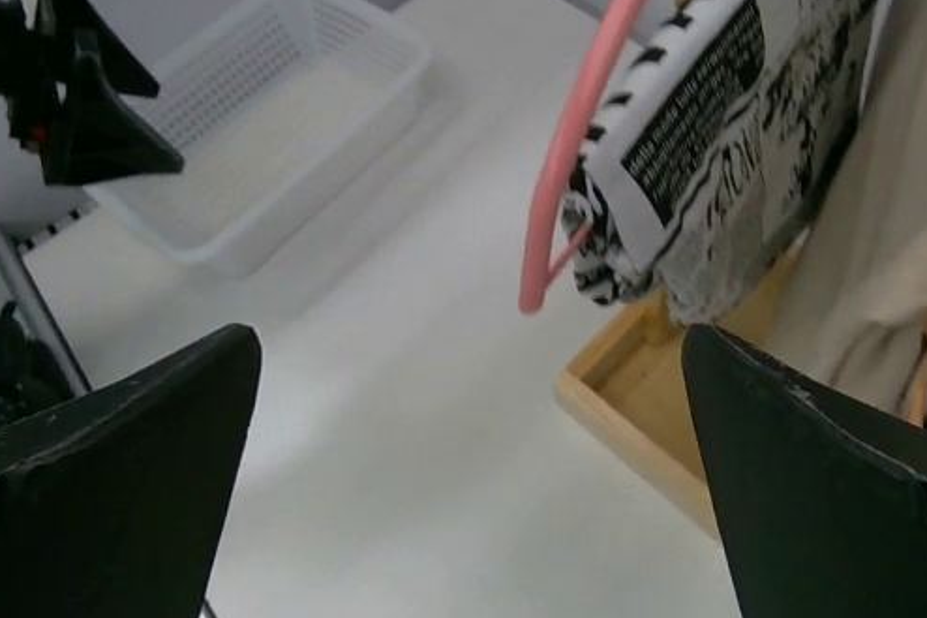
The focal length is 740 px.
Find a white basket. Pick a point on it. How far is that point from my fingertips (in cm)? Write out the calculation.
Where the fingertips would meet: at (469, 337), depth ≈ 14.9 cm
White basket: at (276, 104), depth ≈ 90.5 cm
Ahead = object depth − fingertip depth = 90.5 − 14.9 = 75.6 cm
Right of the fingertips ≈ -25.6 cm
Down from the fingertips ≈ -18.4 cm
Distance = √(ahead² + right² + down²) = √(75.6² + (-25.6)² + (-18.4)²) = 81.9 cm
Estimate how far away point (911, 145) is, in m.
0.301
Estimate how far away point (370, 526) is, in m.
0.607
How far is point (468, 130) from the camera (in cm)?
84.0
